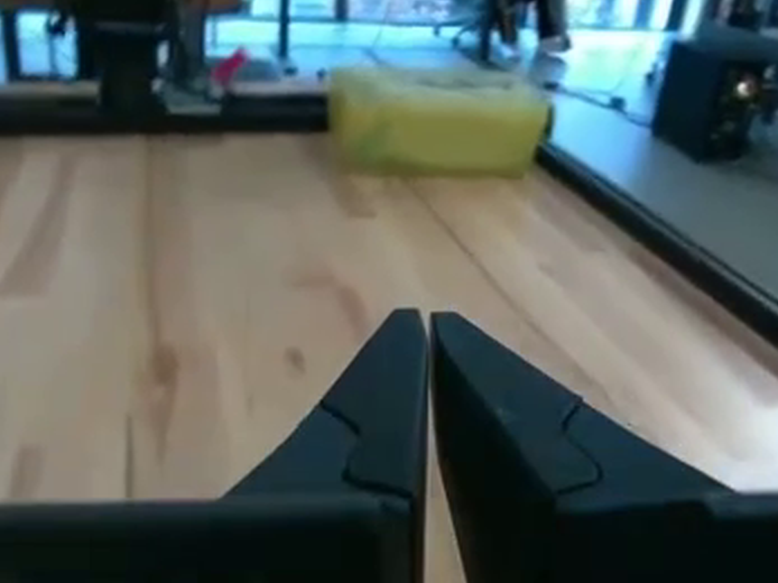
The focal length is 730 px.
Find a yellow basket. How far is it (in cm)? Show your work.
Location: (424, 122)
Edges: (329, 119), (546, 125)
Apparent size = √((546 - 329)² + (125 - 119)²) = 217 px
Actual size ≈ 19.0 cm
Depth = focal length × actual size / apparent size = 730 × 19.0 / 217 = 63.9 cm
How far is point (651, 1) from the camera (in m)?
4.611
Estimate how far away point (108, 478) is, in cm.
29.3
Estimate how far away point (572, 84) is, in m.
4.234
